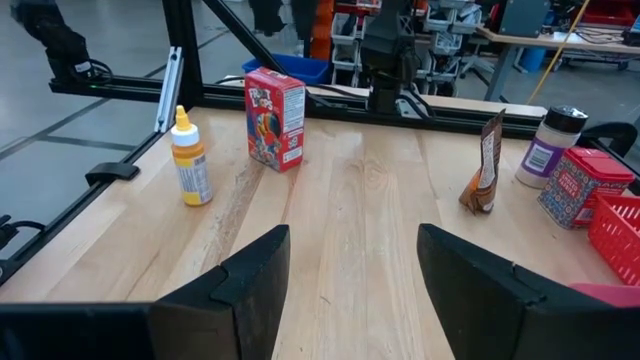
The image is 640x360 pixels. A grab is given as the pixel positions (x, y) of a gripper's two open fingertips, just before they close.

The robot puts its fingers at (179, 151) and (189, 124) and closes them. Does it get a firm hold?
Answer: Yes

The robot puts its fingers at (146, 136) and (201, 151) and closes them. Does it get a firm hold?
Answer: No

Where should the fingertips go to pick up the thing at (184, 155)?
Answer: [[160, 129], [212, 143]]

